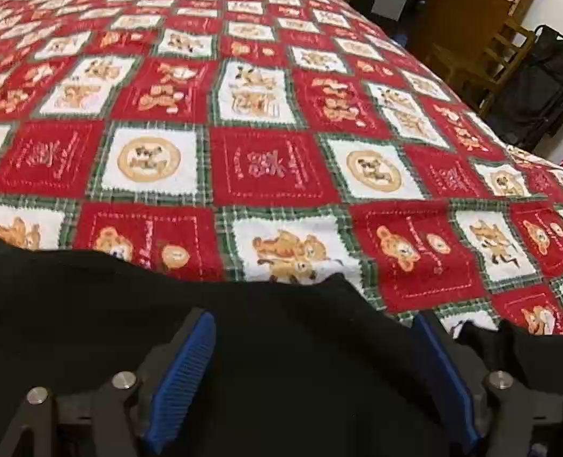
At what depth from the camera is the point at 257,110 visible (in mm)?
310

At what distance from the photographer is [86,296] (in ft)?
0.435

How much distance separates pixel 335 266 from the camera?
19.9 centimetres

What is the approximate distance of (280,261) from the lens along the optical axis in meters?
0.200

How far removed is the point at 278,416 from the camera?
128 mm

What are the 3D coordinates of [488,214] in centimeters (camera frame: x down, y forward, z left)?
(-1.4, 27.6, -20.3)

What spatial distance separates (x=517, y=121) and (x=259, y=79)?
1.748 meters

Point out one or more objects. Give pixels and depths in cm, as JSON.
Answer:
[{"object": "wooden chair", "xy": [491, 61], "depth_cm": 156.3}, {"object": "bed", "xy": [266, 163], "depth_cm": 26.1}]

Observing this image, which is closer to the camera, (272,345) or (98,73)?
(272,345)

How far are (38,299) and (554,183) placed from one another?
0.570 metres

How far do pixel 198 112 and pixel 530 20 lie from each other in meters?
2.296

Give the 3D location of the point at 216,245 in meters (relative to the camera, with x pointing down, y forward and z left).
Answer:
(0.010, 0.202, 0.041)

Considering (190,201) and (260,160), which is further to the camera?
(260,160)

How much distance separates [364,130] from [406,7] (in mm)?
4350

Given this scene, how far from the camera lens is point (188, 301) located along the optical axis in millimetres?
150

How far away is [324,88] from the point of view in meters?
0.366

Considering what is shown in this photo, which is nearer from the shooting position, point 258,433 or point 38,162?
point 258,433

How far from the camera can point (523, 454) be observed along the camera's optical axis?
0.127 ft
